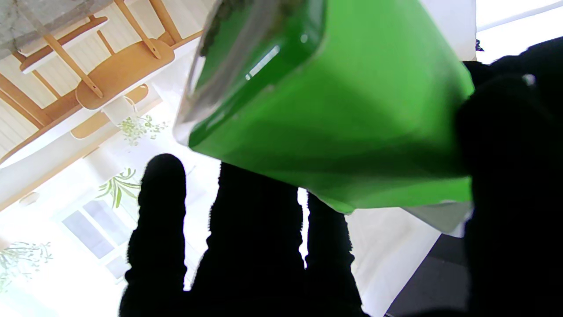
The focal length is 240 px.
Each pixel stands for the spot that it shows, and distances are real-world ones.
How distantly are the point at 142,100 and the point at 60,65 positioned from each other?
0.437 ft

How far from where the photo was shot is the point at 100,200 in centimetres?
41.9

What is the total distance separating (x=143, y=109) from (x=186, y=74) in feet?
0.321

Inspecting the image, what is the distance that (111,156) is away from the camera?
1.366 feet

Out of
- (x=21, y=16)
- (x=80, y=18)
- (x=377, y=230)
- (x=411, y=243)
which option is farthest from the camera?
(x=411, y=243)

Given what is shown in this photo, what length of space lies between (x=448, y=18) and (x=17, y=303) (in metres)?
1.166

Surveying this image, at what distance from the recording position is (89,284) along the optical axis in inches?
16.78

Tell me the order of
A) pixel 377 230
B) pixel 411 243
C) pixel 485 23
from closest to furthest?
pixel 377 230 < pixel 411 243 < pixel 485 23

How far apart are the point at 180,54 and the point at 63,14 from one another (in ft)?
0.540

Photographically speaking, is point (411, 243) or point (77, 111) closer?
point (77, 111)

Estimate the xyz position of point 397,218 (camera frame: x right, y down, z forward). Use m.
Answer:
(0.380, 0.180, 0.746)

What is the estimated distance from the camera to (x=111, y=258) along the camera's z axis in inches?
17.04

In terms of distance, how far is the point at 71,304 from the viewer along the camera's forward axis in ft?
1.377

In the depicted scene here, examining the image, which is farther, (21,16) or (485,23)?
(485,23)

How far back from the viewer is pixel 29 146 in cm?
38.1

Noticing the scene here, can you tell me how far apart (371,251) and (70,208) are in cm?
73.1

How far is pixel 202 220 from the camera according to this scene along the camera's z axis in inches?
18.35

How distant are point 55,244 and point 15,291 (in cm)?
9.7

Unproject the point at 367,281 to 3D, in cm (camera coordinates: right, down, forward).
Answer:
(28.2, 37.2, 73.1)

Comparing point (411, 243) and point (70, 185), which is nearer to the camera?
point (70, 185)

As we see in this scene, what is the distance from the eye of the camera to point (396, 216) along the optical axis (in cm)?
74.2

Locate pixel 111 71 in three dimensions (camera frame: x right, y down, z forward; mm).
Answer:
(-279, -151, 405)

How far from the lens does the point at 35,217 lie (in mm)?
392
